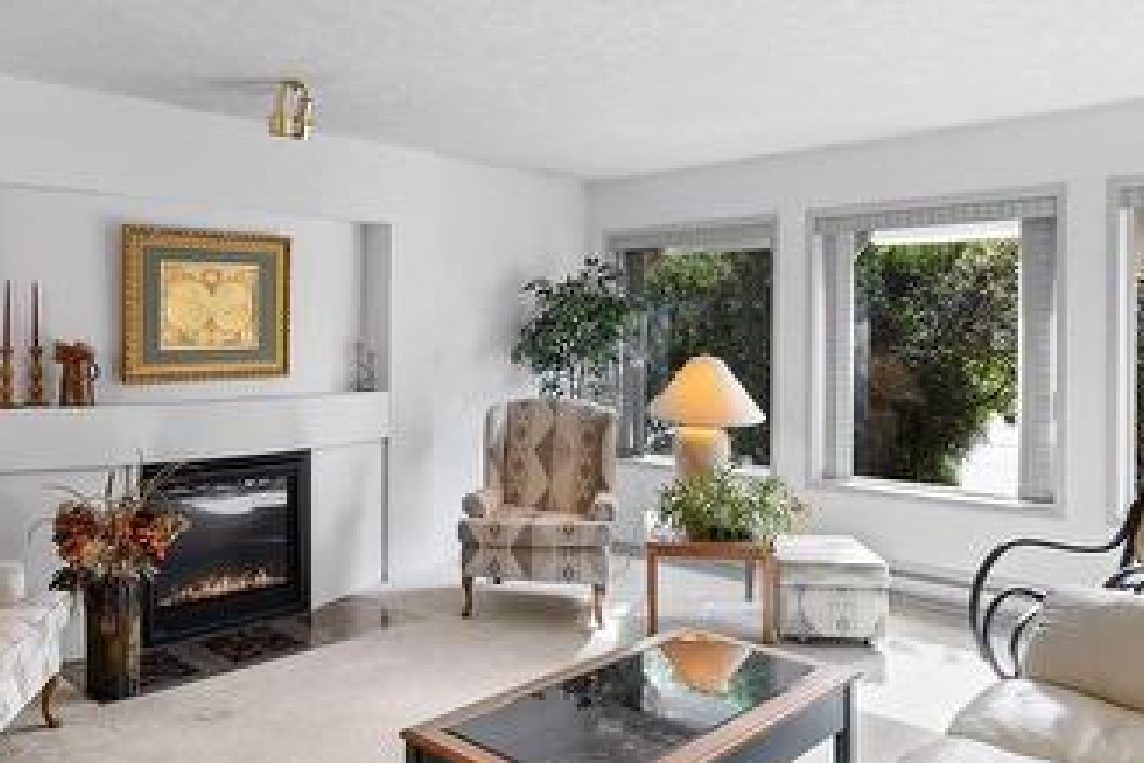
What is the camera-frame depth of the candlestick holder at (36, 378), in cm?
398.6
